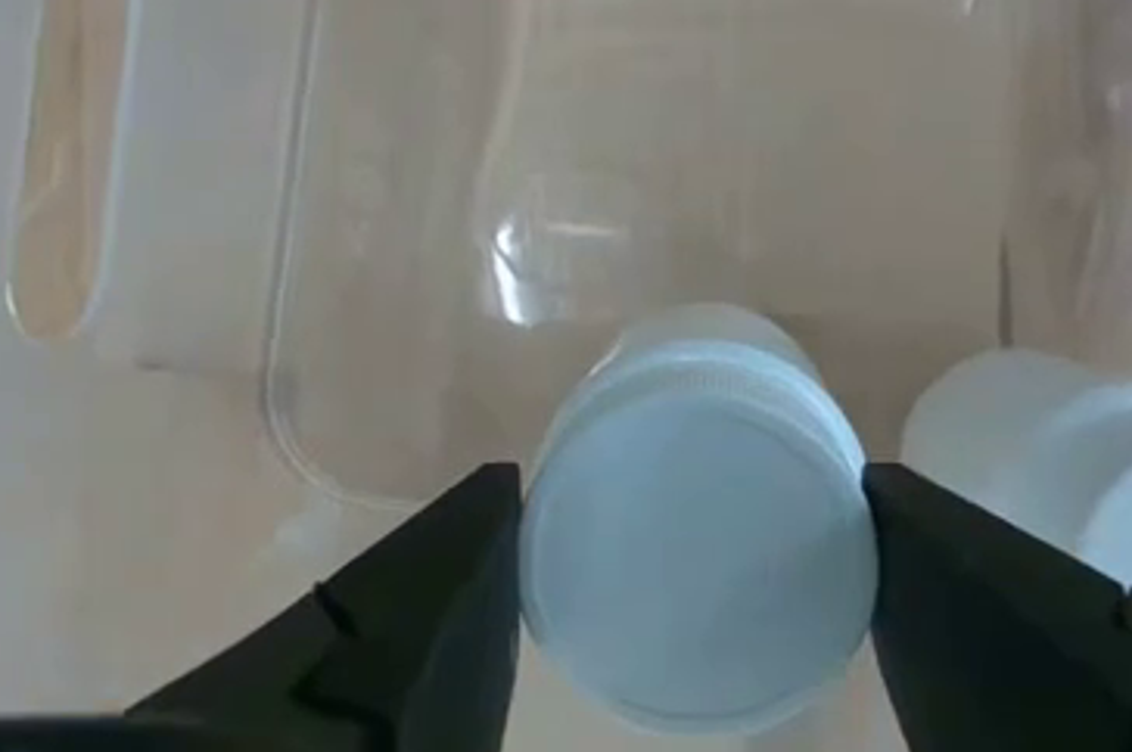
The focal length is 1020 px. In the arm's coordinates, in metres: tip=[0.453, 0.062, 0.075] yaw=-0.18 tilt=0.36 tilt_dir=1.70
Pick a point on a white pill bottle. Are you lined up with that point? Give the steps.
White pill bottle: pixel (698, 564)
Spot straight below the gripper: (717, 524)
Gap right in the picture ≈ -0.002 m
Gap up in the picture ≈ -0.003 m
Picture right, in the arm's axes = (cos(yaw), sin(yaw)) = (cos(-0.18), sin(-0.18)) = (0.984, -0.179)
Picture up, in the arm's axes = (-sin(yaw), cos(yaw)) = (0.179, 0.984)
Move = gap right × picture right + gap up × picture up = -0.002 × (0.984, -0.179) + (-0.003) × (0.179, 0.984) = (-0.003, -0.003) m
Goal = tip + move = (0.453, 0.062) + (-0.003, -0.003) = (0.450, 0.059) m
Length of the move = √((-0.003)² + (-0.003)²) = 0.004 m
Lined up (within 0.02 m)? 0.004 < 0.02, so yes
